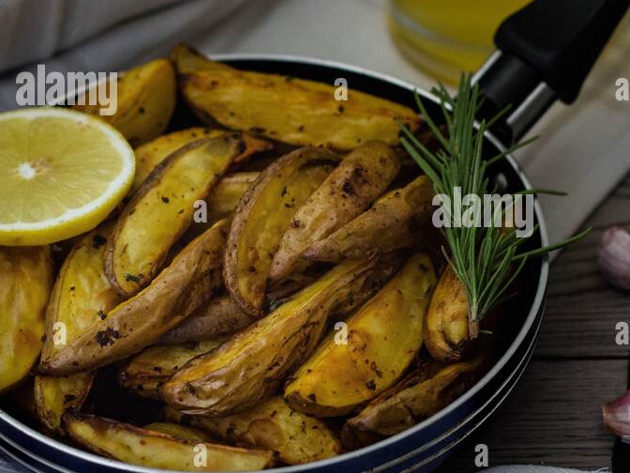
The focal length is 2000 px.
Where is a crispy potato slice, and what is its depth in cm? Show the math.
Location: (287, 106)
Opposite edges: (179, 82), (416, 128)
Span in the image = √((416 - 179)² + (128 - 82)²) = 241 px
Real span ≈ 7.3 cm
Depth = focal length × real span / span in the image = 2000 × 7.3 / 241 = 60.6 cm
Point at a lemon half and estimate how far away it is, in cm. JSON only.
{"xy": [30, 175], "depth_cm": 57.2}
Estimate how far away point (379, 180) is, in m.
0.572
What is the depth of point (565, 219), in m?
0.673
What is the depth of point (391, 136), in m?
0.604
